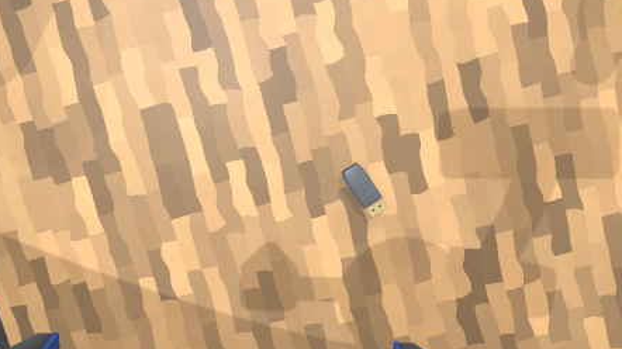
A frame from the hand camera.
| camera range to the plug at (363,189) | 44 centimetres |
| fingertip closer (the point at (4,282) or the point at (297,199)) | the point at (297,199) |
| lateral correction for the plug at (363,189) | right |
